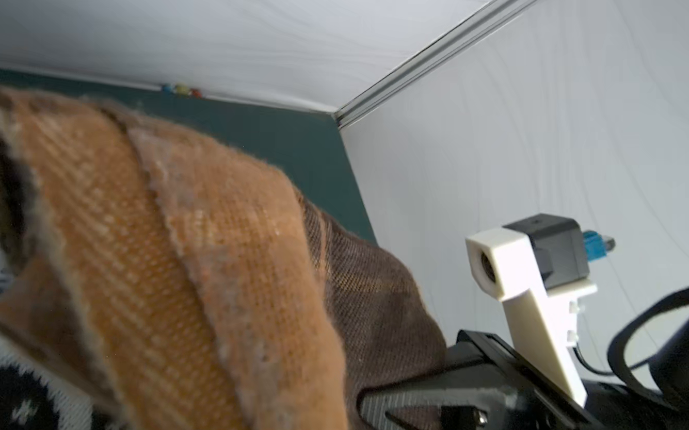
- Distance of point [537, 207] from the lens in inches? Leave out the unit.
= 24.1
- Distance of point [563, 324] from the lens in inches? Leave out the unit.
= 7.6
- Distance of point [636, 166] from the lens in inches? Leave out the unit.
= 21.9
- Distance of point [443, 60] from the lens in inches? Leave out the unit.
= 26.1
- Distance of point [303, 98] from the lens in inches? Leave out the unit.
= 25.1
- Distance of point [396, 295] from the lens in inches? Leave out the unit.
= 8.4
